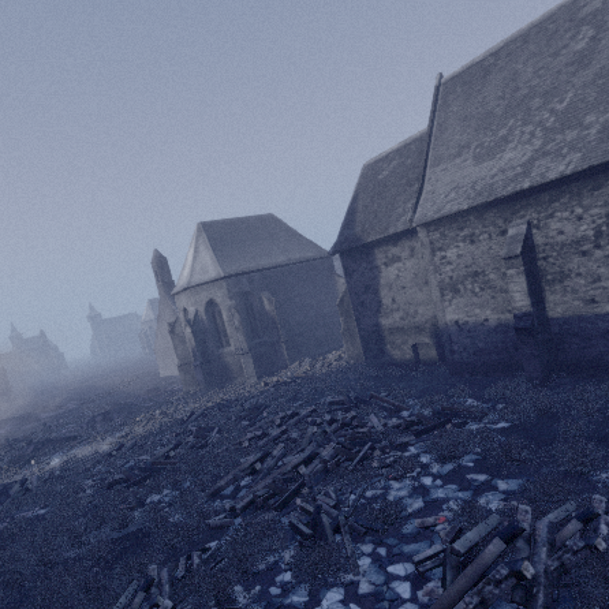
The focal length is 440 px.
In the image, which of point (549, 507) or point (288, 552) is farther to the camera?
point (288, 552)

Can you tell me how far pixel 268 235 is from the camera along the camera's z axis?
3493 centimetres

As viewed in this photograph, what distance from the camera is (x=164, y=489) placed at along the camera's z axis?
1424 centimetres

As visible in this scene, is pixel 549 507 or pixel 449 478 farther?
pixel 449 478

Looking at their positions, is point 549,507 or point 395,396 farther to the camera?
point 395,396

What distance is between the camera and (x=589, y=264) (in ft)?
48.1

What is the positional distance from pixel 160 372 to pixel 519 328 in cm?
4224

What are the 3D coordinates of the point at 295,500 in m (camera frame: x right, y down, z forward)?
(-0.24, 5.09, 11.03)

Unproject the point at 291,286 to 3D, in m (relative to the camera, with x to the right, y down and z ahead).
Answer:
(-1.02, -1.33, 33.38)

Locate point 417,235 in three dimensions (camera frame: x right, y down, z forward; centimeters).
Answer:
(519, -314, 2057)

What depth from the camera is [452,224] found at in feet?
60.0

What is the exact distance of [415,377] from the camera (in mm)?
21120

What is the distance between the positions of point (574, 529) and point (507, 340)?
36.8ft

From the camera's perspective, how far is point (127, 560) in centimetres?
957

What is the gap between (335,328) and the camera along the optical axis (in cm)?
3513

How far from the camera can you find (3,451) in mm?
25442

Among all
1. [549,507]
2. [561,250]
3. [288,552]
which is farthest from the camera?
[561,250]

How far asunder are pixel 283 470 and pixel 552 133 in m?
14.4

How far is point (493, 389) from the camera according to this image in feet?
50.9

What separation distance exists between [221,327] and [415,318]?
47.9 ft

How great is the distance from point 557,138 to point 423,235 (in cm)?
593

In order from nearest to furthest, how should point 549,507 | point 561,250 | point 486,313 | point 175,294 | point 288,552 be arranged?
point 549,507, point 288,552, point 561,250, point 486,313, point 175,294

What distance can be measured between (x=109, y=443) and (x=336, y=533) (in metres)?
17.4
